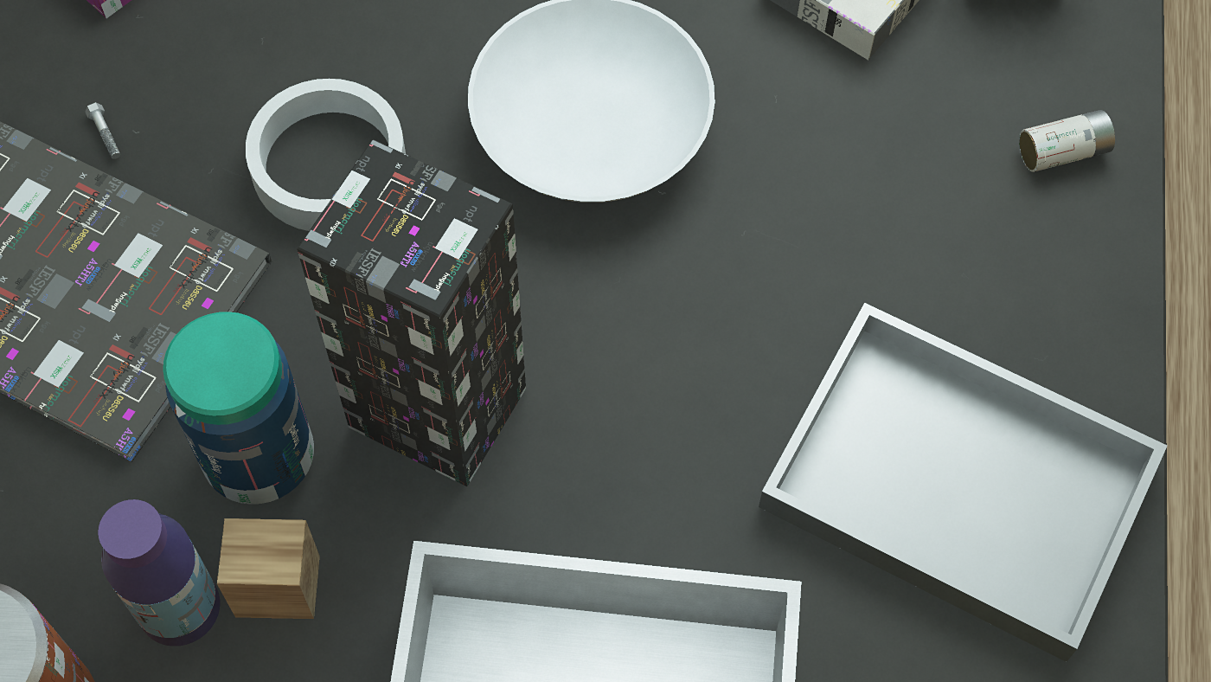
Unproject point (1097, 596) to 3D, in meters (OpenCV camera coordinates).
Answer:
(0.257, 0.134, 0.965)

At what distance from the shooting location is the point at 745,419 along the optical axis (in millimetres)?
1034

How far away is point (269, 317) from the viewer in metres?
1.060

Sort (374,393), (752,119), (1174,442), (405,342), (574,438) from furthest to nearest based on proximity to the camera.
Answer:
(1174,442) > (752,119) > (574,438) > (374,393) > (405,342)

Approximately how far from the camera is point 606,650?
97.1cm

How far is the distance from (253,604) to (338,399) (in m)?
0.134

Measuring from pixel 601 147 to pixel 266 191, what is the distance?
20.0cm

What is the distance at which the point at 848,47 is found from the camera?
114.5cm

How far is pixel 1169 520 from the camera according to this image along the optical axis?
6.622 feet

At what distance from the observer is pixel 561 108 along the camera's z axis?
112.0 cm

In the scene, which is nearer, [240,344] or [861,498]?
[240,344]

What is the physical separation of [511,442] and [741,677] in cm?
18.2

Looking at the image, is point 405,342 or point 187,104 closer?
point 405,342

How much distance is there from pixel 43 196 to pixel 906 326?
1.660 feet

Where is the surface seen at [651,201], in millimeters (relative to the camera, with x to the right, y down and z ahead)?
(28, -83, 1097)

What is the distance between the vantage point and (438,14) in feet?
3.792

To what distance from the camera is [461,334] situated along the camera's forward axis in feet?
2.868
